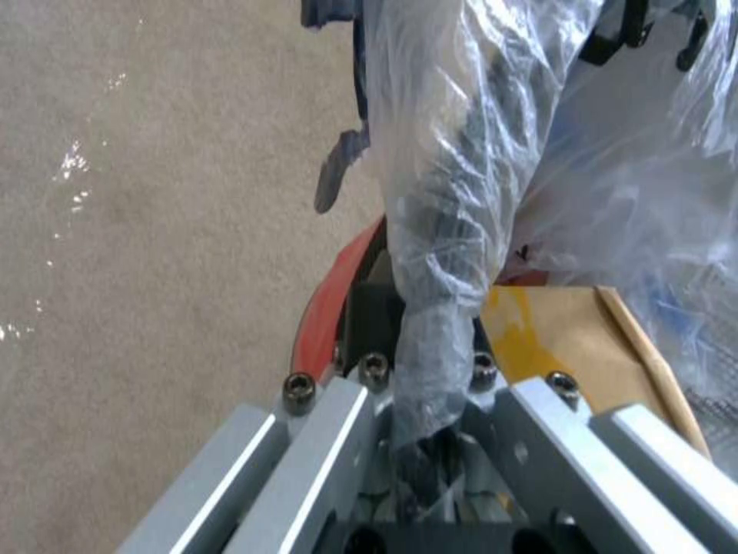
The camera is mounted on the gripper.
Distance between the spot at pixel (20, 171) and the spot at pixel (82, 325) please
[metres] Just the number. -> 0.149
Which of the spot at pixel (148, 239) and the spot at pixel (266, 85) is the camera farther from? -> spot at pixel (266, 85)
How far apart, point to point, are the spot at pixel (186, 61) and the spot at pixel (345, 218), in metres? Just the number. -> 0.286
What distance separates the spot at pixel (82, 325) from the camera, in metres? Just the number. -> 0.381
